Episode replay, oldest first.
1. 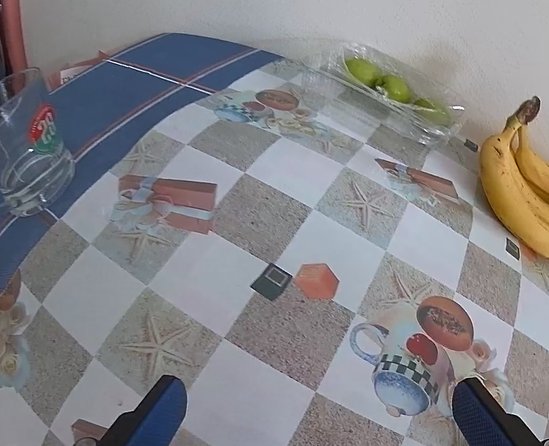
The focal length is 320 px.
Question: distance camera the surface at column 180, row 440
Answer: 15.0cm

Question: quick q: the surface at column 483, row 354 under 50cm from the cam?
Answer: yes

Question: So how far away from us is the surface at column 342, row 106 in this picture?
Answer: 37.4cm

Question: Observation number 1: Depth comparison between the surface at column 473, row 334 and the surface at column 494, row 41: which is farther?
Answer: the surface at column 494, row 41

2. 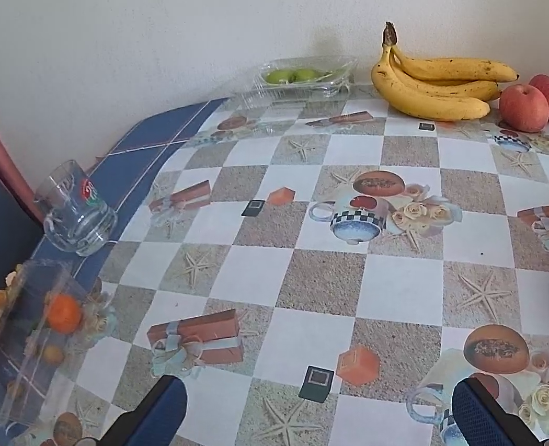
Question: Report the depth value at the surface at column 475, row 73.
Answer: 36.9cm

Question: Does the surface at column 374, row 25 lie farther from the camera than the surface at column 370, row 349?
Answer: yes

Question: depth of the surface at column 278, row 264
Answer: 29.0cm

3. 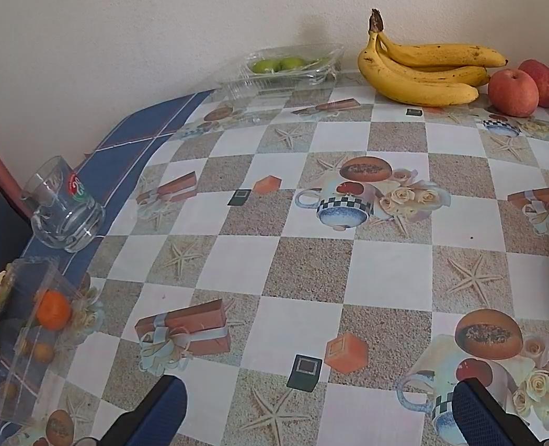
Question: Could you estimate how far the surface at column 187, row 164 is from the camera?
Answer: 42.6cm

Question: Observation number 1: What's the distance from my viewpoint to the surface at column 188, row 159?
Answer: 28.2cm

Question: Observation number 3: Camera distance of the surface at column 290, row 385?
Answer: 19.9cm

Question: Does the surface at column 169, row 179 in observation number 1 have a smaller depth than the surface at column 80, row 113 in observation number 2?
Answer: yes

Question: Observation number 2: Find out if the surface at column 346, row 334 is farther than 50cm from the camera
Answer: no

